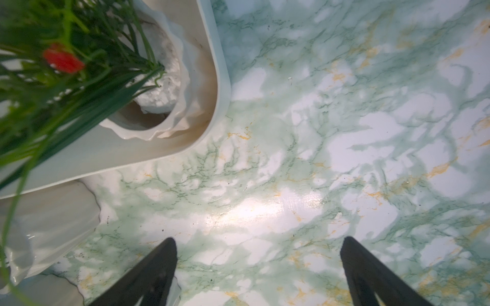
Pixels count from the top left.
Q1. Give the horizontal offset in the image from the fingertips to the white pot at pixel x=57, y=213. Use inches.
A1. 8.6 left

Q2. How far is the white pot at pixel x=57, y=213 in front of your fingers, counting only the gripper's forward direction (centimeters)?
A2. 7.4

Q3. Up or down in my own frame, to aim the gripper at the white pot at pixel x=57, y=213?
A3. down

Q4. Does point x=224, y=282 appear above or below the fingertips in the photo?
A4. Below

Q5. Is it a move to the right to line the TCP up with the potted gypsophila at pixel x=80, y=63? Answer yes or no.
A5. No

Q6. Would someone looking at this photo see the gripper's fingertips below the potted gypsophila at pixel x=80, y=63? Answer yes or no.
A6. Yes

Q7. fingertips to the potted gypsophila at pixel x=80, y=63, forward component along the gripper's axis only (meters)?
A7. 0.008

